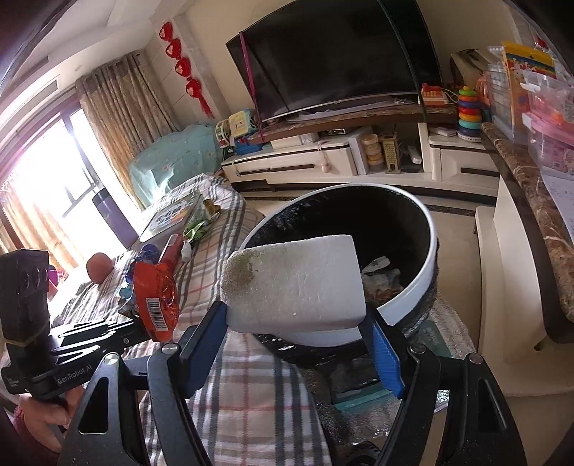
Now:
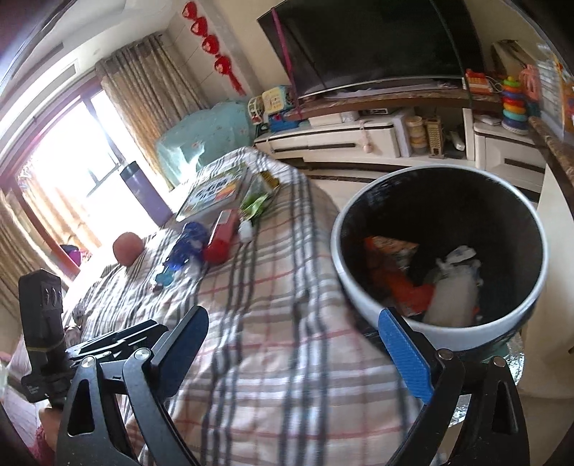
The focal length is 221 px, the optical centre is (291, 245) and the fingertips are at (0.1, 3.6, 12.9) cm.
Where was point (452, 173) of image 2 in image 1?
[362, 191]
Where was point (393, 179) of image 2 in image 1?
[303, 201]
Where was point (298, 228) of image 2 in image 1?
[222, 249]
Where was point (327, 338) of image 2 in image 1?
[227, 332]
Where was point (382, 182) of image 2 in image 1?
[292, 205]
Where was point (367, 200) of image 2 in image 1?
[276, 222]
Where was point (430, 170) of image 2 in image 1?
[342, 189]
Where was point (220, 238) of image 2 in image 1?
[167, 258]
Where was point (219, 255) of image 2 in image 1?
[166, 272]
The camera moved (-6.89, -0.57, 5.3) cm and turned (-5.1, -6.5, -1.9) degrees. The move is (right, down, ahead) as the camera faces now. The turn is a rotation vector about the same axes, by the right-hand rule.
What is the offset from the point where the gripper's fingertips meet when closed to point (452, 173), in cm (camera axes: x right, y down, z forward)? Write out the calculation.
In image 1: (362, 191)
Lens distortion: too large to triangulate
Depth ~ 19.4 cm
Right of the camera ~ 18.6 cm
Down from the camera ~ -8.3 cm
Offset = (right, down, depth) - fingertips = (18.6, -8.3, 19.4) - (0.1, 3.6, 12.9) = (18.5, -11.9, 6.5) cm
Between the fingers? no
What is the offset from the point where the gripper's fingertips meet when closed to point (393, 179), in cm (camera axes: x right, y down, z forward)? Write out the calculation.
In image 1: (303, 201)
Lens distortion: too large to triangulate
Depth ~ 23.4 cm
Right of the camera ~ 12.2 cm
Down from the camera ~ -7.9 cm
Offset = (right, down, depth) - fingertips = (12.2, -7.9, 23.4) - (0.1, 3.6, 12.9) = (12.1, -11.5, 10.5) cm
Between the fingers? no
